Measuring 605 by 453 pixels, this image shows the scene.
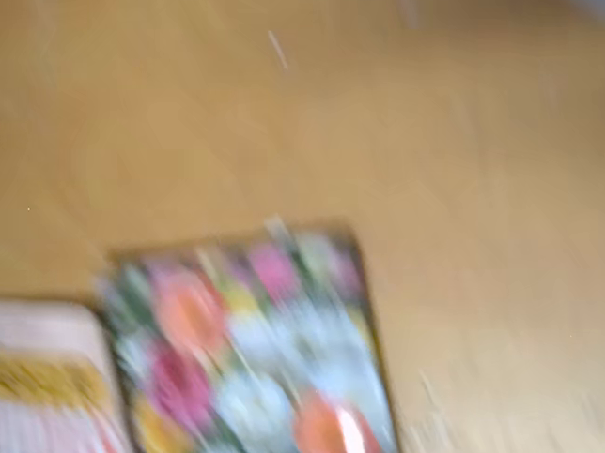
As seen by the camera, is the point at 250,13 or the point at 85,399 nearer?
the point at 250,13

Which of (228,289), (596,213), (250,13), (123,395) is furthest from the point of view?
(123,395)

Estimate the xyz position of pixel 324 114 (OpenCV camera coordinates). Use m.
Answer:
(0.008, -0.033, 0.193)

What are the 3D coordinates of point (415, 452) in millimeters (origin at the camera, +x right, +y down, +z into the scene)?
(35, 64, 197)

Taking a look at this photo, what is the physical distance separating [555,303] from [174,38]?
149 mm

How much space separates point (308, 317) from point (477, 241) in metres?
0.063

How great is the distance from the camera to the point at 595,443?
0.545 feet

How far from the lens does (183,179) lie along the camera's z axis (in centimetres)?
23.0

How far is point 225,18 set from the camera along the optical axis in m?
0.206

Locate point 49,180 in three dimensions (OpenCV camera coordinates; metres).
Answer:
(-0.106, -0.019, 0.273)

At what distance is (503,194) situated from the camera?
16.7cm

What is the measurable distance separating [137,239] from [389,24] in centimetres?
12.9

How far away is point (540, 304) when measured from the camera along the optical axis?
16.7 cm

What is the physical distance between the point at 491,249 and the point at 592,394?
0.140 ft

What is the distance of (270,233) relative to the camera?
0.214 meters

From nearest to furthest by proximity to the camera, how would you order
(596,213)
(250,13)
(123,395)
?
(596,213) < (250,13) < (123,395)

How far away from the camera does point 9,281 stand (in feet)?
0.997

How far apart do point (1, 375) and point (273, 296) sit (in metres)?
0.173

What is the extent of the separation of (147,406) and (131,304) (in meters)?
0.039

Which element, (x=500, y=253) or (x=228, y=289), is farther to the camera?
(x=228, y=289)

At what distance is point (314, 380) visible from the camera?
0.700 ft

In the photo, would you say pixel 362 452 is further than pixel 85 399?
No

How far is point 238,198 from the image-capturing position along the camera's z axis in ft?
0.716
